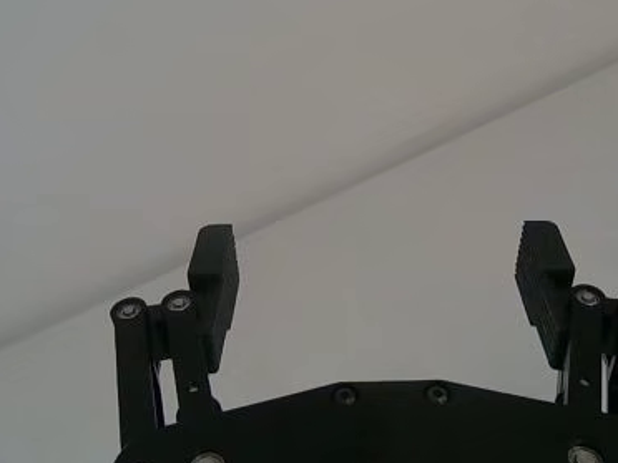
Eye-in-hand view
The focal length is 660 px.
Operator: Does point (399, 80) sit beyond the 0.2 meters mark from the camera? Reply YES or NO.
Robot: YES
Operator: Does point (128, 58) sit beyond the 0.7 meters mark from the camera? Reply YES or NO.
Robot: NO
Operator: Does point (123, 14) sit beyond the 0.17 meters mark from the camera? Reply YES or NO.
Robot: YES
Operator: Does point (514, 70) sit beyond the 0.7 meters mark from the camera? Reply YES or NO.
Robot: NO
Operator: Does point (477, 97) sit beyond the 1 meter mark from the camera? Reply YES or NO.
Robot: NO
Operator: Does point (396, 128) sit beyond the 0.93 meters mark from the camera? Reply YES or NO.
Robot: NO
